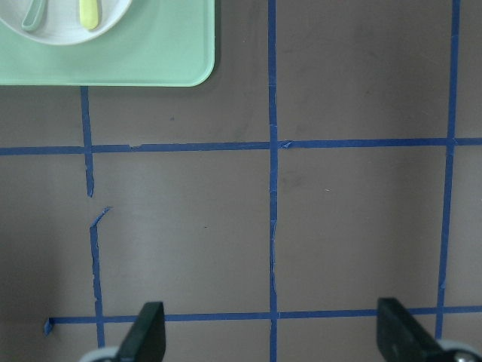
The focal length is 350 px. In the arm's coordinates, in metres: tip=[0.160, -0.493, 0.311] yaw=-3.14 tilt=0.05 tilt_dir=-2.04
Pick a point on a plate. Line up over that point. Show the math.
Plate: pixel (61, 28)
Spot straight below the gripper: (248, 211)
Error right in the image ≈ -0.232 m
Error up in the image ≈ 0.238 m
Image right, in the arm's axes = (cos(yaw), sin(yaw)) = (cos(-3.14), sin(-3.14)) = (-1.000, -0.002)
Image up, in the arm's axes = (-sin(yaw), cos(yaw)) = (0.002, -1.000)
Move = error right × image right + error up × image up = -0.232 × (-1.000, -0.002) + 0.238 × (0.002, -1.000) = (0.232, -0.238) m
Target = tip + move = (0.160, -0.493) + (0.232, -0.238) = (0.392, -0.731) m
Length of the move = √(0.232² + (-0.238)²) = 0.332 m
Lined up to begin with (within 0.02 m)? 0.332 ≥ 0.02, so no
